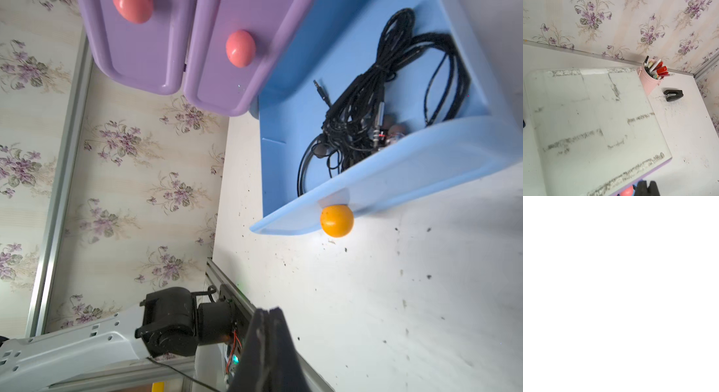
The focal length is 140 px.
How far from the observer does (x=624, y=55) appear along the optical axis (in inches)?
26.40

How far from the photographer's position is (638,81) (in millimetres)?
291

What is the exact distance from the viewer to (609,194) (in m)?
0.19

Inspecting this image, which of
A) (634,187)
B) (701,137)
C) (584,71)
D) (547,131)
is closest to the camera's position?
(547,131)

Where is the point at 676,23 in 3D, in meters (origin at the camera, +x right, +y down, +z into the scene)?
(0.233, -0.287, 0.571)

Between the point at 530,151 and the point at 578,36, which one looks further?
the point at 578,36

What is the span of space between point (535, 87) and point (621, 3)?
39.9 centimetres

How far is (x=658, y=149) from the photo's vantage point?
23.8cm

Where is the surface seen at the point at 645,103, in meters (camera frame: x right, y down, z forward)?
(0.049, 0.010, 0.273)

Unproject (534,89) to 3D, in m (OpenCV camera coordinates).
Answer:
(-0.116, -0.010, 0.225)

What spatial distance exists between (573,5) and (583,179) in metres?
0.47

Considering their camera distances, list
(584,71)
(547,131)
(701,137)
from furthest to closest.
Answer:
(701,137), (584,71), (547,131)

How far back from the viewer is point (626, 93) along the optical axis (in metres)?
0.27

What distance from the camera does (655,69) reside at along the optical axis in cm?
54.8

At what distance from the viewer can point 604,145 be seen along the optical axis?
213 mm

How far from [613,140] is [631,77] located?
12.5cm

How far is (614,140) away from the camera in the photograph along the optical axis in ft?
0.72

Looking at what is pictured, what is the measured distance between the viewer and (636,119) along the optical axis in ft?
0.82

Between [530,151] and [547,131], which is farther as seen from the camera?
[530,151]

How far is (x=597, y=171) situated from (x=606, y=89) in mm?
124

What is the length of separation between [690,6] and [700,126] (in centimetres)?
48.5

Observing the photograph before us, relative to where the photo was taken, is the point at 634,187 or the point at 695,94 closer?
the point at 634,187

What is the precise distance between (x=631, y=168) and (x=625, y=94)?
119 mm
